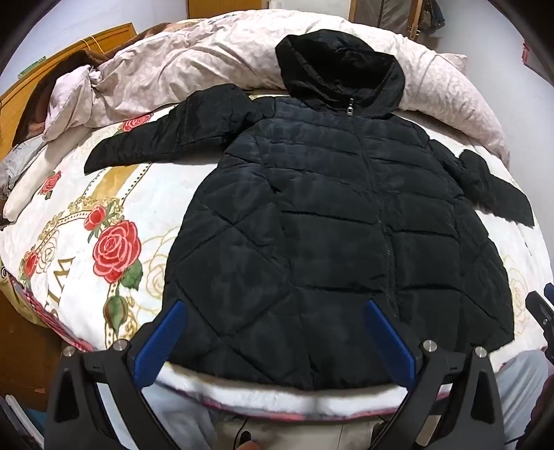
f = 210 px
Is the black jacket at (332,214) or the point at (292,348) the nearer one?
The point at (292,348)
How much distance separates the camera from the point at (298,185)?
10.6 inches
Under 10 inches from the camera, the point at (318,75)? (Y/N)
N
